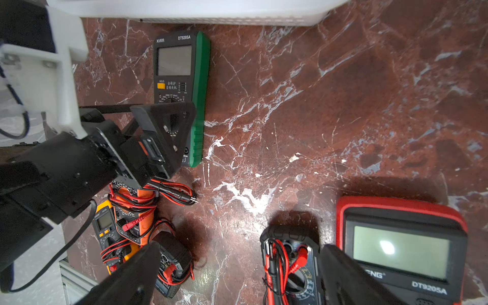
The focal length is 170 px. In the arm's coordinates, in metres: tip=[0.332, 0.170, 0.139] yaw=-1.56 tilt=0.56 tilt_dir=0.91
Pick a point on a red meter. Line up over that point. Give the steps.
Red meter: at (401, 250)
Spot straight below the gripper: (286, 184)
Error right in the picture ~ 0.104 m
Error up in the picture ~ -0.031 m
Picture right, in the arm's axes = (cos(yaw), sin(yaw)) = (cos(-1.56), sin(-1.56)) = (0.011, -1.000)
Picture up, in the arm's axes = (-sin(yaw), cos(yaw)) = (1.000, 0.011)
Move = error right * picture right + error up * picture up = 0.104 * (0.011, -1.000) + (-0.031) * (1.000, 0.011) = (-0.030, -0.104) m
Goal = tip + move = (0.332, 0.170) + (-0.030, -0.104) = (0.302, 0.066) m
Length of the move = sqrt((-0.030)**2 + (-0.104)**2) = 0.108 m
Lined up before moving (within 0.02 m)? 0.108 >= 0.02, so no
